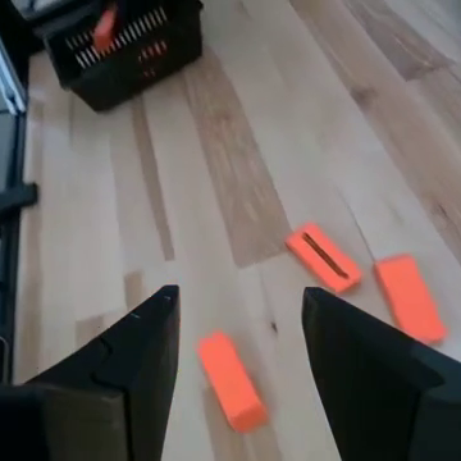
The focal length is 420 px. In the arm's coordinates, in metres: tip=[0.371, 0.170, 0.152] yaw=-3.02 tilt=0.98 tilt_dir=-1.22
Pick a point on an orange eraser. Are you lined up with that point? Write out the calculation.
Orange eraser: pixel (246, 414)
Where the gripper would land if lowered vertically: (313, 414)
Gap right in the picture ≈ -0.036 m
Gap up in the picture ≈ 0.000 m
Picture right, in the arm's axes = (cos(yaw), sin(yaw)) = (cos(-3.02), sin(-3.02)) = (-0.993, -0.121)
Picture up, in the arm's axes = (-sin(yaw), cos(yaw)) = (0.121, -0.993)
Move = gap right · picture right + gap up · picture up = -0.036 · (-0.993, -0.121) + 0.000 · (0.121, -0.993) = (0.036, 0.004) m
Target = tip + move = (0.371, 0.170) + (0.036, 0.004) = (0.407, 0.174) m
Distance to move = √(0.036² + 0.004²) = 0.036 m
Lined up (within 0.02 m)? 0.036 ≥ 0.02, so no
